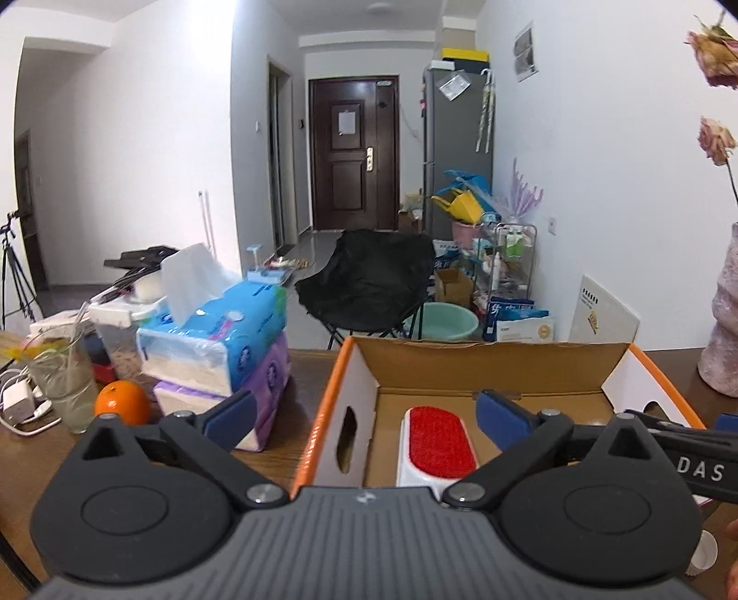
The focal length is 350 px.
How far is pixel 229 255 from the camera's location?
2518 mm

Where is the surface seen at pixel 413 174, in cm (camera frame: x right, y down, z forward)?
(59.0, -172.2, 421.2)

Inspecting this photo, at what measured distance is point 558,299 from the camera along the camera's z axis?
147.6 centimetres

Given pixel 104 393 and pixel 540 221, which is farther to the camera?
pixel 540 221

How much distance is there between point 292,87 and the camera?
3.326 m

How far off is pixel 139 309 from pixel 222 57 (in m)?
2.572

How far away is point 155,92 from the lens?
6.422 ft

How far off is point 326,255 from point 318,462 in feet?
11.200

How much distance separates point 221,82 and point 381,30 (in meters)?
2.485

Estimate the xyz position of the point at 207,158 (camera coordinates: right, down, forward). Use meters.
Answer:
(-1.189, -1.114, 2.198)

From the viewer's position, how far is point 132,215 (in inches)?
93.90

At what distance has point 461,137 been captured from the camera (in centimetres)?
247.9

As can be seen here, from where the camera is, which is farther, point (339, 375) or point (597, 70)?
point (597, 70)

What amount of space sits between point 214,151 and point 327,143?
227.4cm

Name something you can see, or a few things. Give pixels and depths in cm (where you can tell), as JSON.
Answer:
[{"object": "drinking glass", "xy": [62, 374]}, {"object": "red-faced white lint brush", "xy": [436, 443], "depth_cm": 23.2}]

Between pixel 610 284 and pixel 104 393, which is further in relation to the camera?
pixel 610 284

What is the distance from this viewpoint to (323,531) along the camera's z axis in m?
0.049

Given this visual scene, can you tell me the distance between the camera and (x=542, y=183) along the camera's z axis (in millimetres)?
1625
